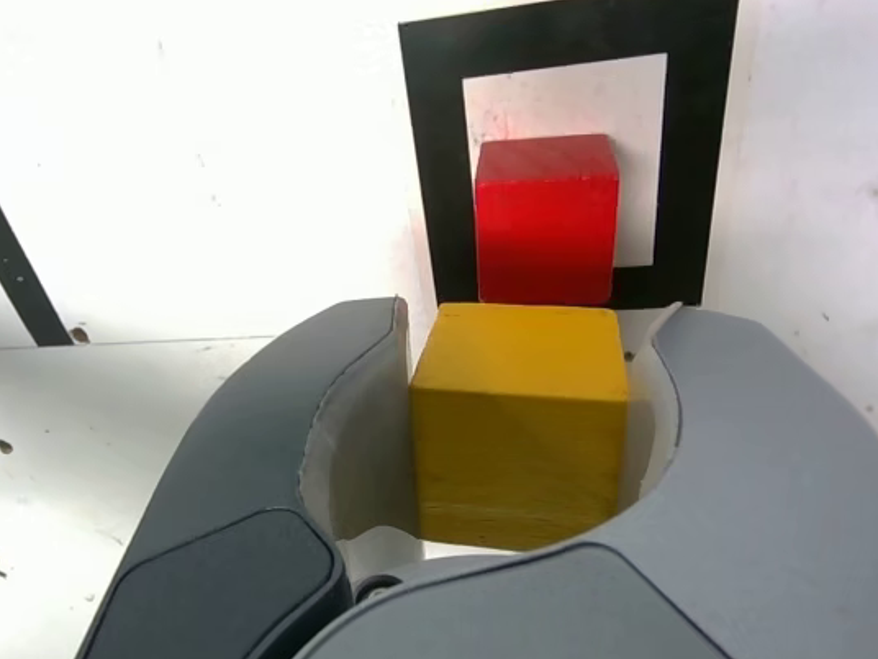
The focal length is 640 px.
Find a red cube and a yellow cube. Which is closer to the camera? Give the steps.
Red cube: pixel (544, 190), depth: about 18.0 cm
Yellow cube: pixel (503, 468), depth: about 11.8 cm
Compare the depths: 11.8 < 18.0
Closer: yellow cube
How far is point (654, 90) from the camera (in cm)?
19.6
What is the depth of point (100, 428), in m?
0.322
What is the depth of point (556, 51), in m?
0.194
